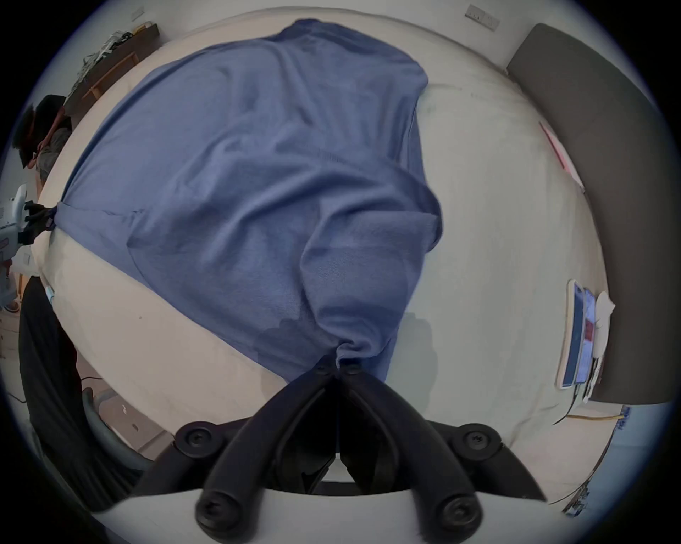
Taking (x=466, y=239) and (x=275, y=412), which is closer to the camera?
(x=275, y=412)

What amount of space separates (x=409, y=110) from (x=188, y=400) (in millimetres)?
390

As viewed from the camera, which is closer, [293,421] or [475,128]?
[293,421]

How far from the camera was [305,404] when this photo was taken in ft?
0.22

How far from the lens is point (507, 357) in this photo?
151mm

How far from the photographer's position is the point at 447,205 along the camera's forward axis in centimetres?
16.8

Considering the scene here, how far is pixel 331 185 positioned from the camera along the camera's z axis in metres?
0.16

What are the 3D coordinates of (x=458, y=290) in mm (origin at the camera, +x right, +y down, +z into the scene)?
(105, 17, 160)

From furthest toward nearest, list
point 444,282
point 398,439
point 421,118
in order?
point 421,118 → point 444,282 → point 398,439

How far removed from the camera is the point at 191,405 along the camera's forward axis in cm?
13.7

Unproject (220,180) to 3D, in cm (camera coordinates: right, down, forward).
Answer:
(-11.7, -9.0, 16.0)

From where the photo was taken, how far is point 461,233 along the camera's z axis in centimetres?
16.5

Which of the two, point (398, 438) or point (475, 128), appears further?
point (475, 128)

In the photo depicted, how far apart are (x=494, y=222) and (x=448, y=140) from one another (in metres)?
0.11

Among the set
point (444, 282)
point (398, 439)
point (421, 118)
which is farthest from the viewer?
point (421, 118)

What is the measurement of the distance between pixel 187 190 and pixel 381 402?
0.24 meters

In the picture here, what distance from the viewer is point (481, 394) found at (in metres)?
0.15

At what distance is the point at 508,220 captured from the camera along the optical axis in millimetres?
165

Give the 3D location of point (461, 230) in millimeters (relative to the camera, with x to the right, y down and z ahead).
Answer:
(114, -39, 165)

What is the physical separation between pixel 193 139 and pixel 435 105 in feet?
1.11

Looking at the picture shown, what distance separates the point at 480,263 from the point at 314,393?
0.590ft

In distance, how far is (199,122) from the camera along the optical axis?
202 millimetres

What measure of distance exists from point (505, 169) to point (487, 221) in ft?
0.33
